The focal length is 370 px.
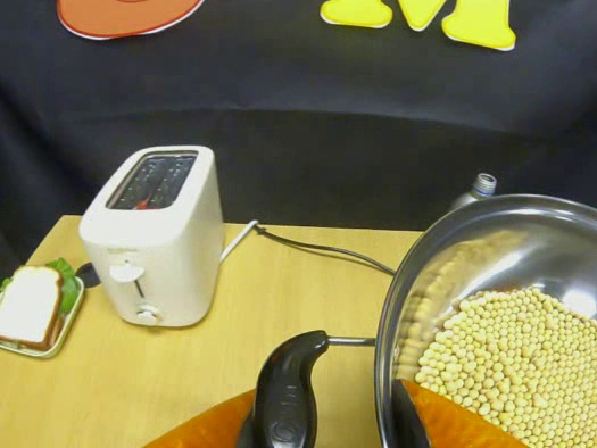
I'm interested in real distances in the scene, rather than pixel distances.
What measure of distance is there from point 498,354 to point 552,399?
51 mm

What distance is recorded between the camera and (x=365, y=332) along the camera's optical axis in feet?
1.365

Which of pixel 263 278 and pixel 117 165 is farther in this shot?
pixel 117 165

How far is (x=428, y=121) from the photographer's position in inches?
23.07

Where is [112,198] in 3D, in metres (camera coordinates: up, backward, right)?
(0.033, -0.365, -0.207)

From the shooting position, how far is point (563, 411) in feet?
0.482

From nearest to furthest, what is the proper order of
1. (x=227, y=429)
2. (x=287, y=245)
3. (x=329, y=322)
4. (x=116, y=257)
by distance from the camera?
(x=227, y=429)
(x=116, y=257)
(x=329, y=322)
(x=287, y=245)

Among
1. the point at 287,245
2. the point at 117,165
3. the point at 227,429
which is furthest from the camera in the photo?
the point at 117,165

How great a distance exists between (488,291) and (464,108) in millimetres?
483

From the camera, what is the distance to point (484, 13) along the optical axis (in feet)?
1.501

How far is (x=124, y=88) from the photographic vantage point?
0.541m

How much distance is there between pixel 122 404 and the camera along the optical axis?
0.309 m

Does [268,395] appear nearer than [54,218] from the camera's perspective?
Yes

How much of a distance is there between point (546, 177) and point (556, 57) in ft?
0.944

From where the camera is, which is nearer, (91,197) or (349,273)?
(349,273)

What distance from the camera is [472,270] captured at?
0.208m

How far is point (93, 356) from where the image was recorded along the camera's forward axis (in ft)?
1.165

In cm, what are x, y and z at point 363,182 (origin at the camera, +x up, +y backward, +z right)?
(8.8, -66.2, 11.9)

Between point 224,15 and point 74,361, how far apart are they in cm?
58.3

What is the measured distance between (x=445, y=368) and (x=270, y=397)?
4.30 inches

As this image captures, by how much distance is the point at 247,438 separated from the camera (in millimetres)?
101

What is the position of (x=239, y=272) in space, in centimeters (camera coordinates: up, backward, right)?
(-7.5, -49.4, -8.3)

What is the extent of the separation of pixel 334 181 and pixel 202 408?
1.604ft
